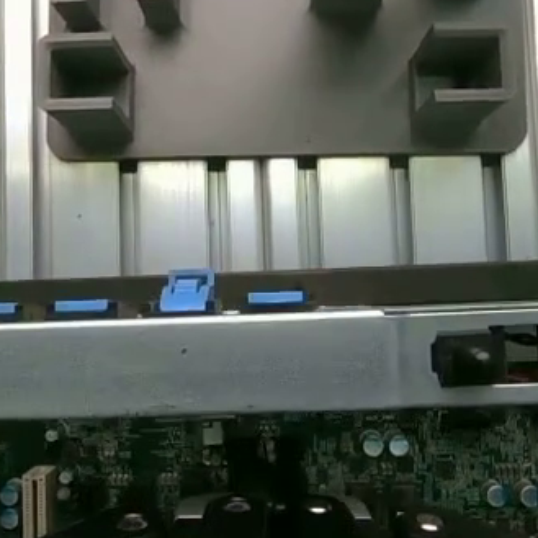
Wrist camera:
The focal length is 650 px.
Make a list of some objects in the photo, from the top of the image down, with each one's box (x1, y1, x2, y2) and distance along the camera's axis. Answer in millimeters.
1. blue plastic clip: [159, 270, 214, 314], 150 mm
2. blue plastic clip: [247, 289, 306, 307], 134 mm
3. blue plastic clip: [52, 299, 111, 314], 139 mm

